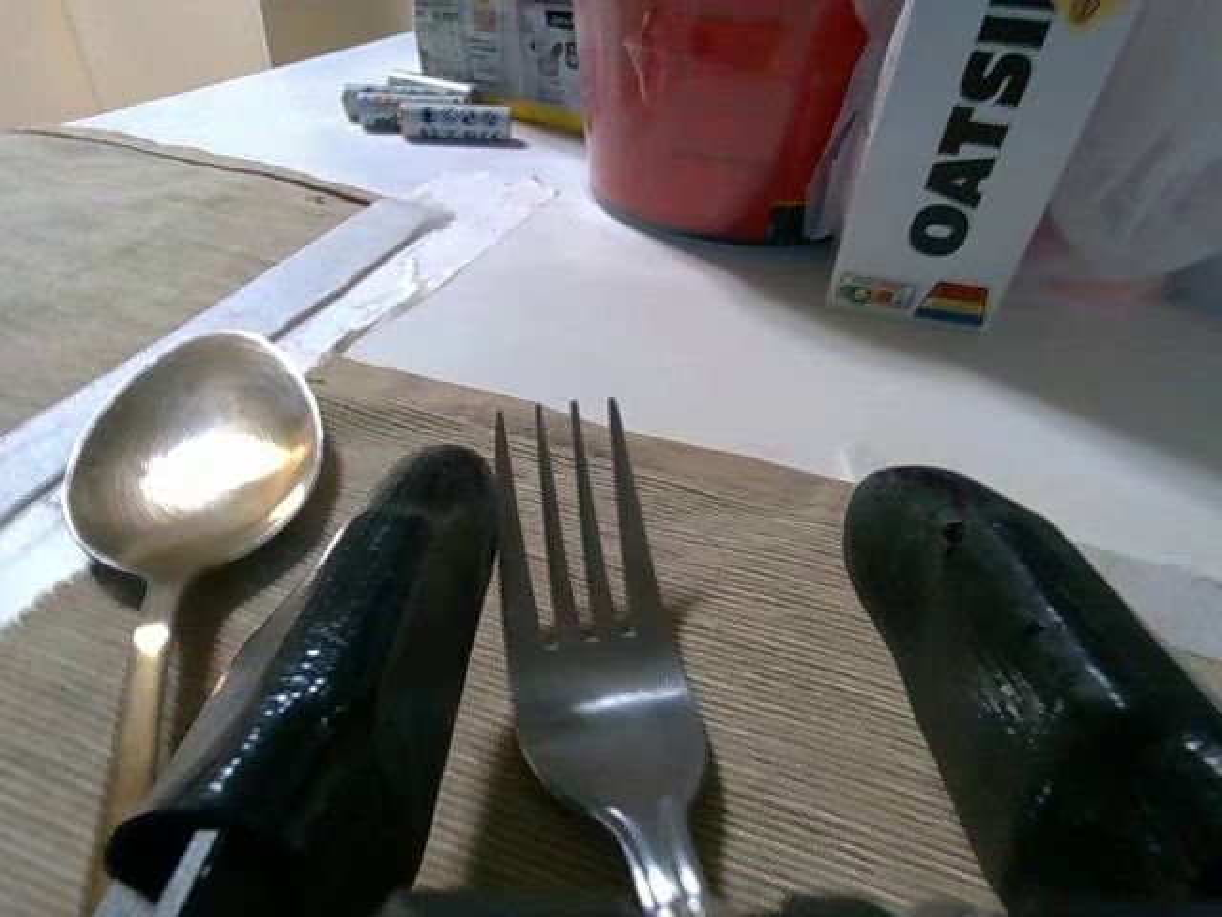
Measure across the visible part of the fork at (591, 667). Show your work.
Real size ≈ 2.6 cm
Edge pixels: (511, 690), (676, 645)
Size in the image = √((676 - 511)² + (690 - 645)²) = 171 px
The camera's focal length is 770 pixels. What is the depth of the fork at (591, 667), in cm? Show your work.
Depth = focal length × real size / size in the image = 770 × 2.6 / 171 = 11.7 cm
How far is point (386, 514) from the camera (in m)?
0.078
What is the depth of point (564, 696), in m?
0.110
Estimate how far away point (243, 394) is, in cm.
15.5
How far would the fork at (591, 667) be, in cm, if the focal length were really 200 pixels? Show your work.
Depth = focal length × real size / size in the image = 200 × 2.6 / 171 = 3.0 cm
